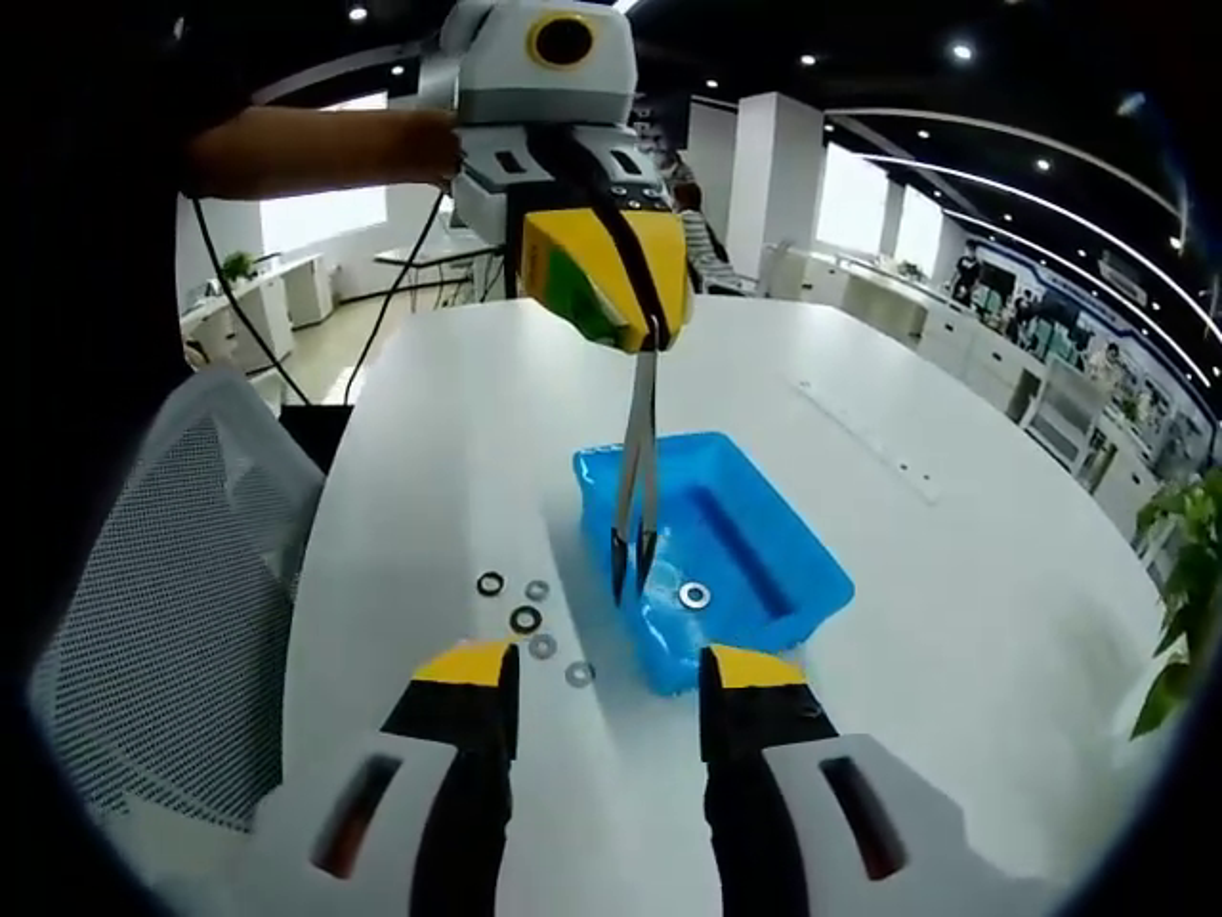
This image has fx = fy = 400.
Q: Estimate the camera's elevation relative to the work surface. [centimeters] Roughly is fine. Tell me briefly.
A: The lens's height over the work surface is 22 cm.
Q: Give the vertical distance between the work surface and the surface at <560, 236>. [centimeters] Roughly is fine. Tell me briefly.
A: Relative to the work surface, the height of the surface at <560, 236> is 21 cm.
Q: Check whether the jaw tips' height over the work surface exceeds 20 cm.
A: No
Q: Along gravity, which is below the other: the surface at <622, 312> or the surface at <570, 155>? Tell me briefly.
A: Of the surface at <622, 312> and the surface at <570, 155>, the surface at <622, 312> is lower.
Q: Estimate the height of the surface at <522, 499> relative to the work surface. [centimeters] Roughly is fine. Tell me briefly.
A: The surface at <522, 499> is 0 cm above the work surface.
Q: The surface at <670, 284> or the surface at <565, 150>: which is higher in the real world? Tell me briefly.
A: The one that's higher is the surface at <565, 150>.
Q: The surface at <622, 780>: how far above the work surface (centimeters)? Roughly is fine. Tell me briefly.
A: Measured up from the work surface, the surface at <622, 780> is at 0 cm.
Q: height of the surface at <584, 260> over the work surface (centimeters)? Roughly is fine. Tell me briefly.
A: Relative to the work surface, the height of the surface at <584, 260> is 20 cm.
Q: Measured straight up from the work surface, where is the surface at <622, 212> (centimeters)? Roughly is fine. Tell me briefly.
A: Measured up from the work surface, the surface at <622, 212> is at 21 cm.
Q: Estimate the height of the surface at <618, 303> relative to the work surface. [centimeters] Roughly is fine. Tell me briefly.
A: Measured up from the work surface, the surface at <618, 303> is at 19 cm.
